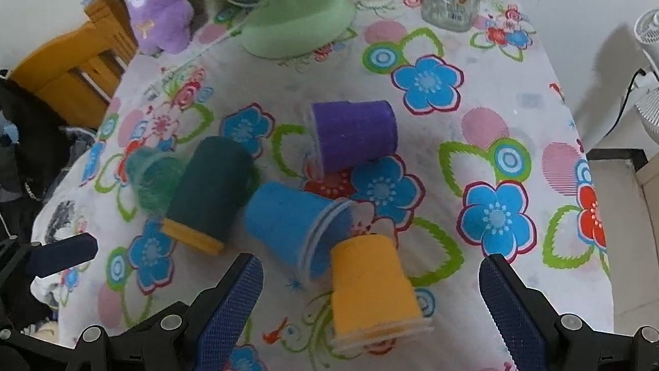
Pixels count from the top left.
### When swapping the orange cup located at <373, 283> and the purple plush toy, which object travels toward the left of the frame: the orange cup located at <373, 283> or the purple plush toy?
the orange cup

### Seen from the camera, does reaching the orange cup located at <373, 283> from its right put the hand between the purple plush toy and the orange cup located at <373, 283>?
no

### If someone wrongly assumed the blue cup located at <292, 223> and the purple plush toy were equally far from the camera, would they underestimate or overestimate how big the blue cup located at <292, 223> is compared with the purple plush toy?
overestimate

